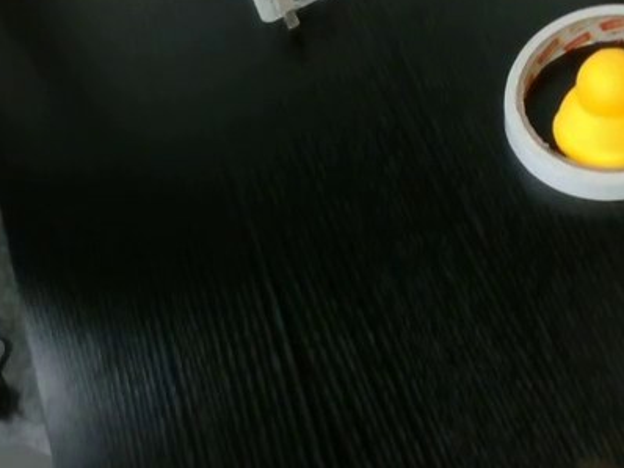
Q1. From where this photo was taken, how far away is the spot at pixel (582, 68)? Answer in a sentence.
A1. The camera is separated from the spot at pixel (582, 68) by 44.6 centimetres.

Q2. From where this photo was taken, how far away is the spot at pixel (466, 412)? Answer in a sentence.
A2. The camera is separated from the spot at pixel (466, 412) by 42.5 centimetres.

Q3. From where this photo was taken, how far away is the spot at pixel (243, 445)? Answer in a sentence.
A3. The camera is separated from the spot at pixel (243, 445) by 43.9 centimetres.

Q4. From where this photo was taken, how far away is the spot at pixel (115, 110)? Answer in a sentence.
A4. The camera is separated from the spot at pixel (115, 110) by 53.0 centimetres.

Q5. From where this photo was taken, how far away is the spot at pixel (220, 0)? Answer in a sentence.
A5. The camera is separated from the spot at pixel (220, 0) by 54.3 centimetres.

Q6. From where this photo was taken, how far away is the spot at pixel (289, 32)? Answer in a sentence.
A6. The camera is separated from the spot at pixel (289, 32) by 52.6 centimetres.

